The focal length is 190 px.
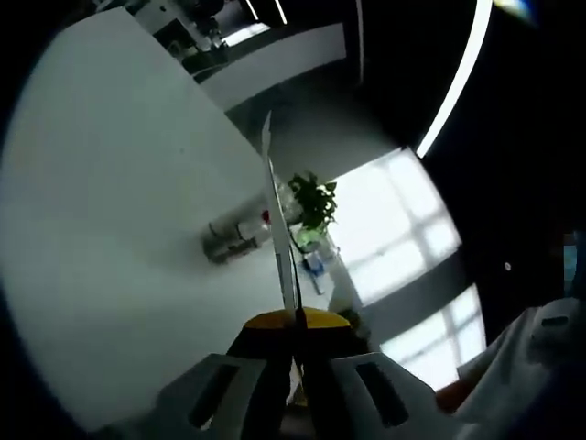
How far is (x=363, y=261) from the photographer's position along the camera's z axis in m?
2.40

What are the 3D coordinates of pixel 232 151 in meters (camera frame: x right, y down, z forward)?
(-0.277, -0.293, 0.770)

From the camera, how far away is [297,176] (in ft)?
3.97

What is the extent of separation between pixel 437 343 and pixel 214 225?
3310 millimetres

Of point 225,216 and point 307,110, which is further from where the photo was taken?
point 307,110

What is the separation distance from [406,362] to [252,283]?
3.03 m

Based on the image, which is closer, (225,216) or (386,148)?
(225,216)

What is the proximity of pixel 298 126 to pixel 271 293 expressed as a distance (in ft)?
9.65

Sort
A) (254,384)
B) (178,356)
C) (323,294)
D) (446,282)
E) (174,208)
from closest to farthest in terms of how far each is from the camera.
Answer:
(254,384) < (178,356) < (174,208) < (323,294) < (446,282)

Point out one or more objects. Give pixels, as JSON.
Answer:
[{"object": "blown-out window", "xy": [394, 229]}, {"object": "curved ceiling strip", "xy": [460, 83]}, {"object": "desk", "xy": [110, 229]}]

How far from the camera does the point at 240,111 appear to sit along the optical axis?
3145 millimetres

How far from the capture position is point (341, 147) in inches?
106.32

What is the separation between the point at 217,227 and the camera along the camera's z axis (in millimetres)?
313

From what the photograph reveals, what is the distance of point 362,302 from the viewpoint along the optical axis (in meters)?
2.31

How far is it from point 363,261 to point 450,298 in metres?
1.54

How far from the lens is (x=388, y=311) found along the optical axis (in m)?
2.20

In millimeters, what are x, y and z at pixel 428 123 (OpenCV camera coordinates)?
(1914, -1394, 2066)

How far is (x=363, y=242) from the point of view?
2446 mm
